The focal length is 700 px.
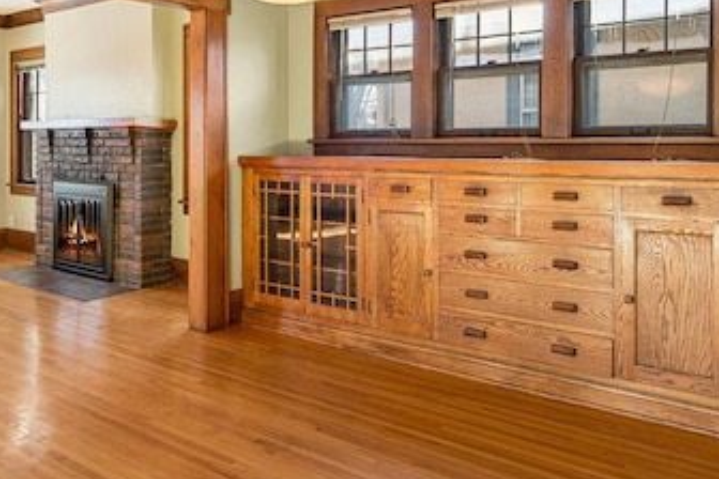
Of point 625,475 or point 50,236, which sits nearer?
point 625,475

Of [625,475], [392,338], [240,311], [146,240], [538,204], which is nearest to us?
[625,475]

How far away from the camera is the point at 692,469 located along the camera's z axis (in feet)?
9.65

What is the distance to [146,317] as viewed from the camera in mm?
5251

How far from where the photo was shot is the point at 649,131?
12.6 feet

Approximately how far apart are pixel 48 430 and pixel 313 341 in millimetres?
1838

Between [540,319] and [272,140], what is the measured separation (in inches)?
97.5

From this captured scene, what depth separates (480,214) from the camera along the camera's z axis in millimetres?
3866

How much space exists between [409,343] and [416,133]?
4.65 ft

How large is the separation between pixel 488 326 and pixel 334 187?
1.30m

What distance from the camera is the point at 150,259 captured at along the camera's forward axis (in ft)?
21.1

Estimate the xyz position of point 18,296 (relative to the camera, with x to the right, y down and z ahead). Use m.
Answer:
(-2.84, 0.46, 5.87)

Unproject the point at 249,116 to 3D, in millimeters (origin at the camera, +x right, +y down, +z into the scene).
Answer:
(-804, -902, 5007)

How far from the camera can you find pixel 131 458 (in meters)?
2.96

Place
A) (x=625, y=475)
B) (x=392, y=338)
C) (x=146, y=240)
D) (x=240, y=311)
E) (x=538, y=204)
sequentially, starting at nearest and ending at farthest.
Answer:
(x=625, y=475)
(x=538, y=204)
(x=392, y=338)
(x=240, y=311)
(x=146, y=240)

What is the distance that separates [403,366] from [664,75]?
2.19m

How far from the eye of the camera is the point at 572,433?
3270 mm

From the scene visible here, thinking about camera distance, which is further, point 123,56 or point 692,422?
point 123,56

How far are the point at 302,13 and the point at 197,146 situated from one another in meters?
1.34

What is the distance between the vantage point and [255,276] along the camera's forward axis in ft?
16.4

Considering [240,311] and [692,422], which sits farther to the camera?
[240,311]

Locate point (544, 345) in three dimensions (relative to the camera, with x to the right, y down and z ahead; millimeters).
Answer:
(960, 537, 3729)

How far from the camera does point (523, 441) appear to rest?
10.4 feet
